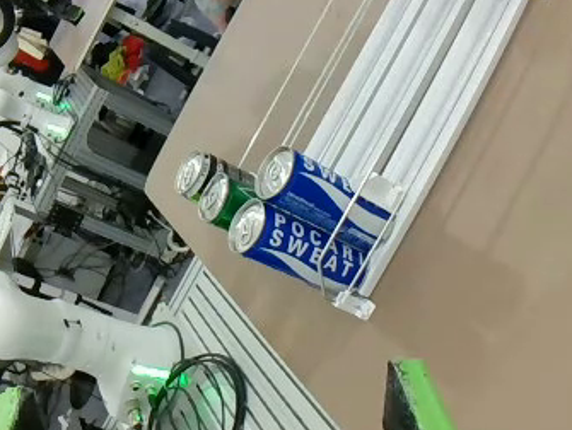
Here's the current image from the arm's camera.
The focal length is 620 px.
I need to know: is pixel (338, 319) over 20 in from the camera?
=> Yes
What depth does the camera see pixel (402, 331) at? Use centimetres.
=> 54.9 cm
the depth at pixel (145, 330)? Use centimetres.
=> 108.4 cm
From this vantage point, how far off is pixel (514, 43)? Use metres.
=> 0.564 m
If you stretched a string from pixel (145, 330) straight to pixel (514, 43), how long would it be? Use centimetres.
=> 80.0 cm
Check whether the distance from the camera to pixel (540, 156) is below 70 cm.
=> Yes
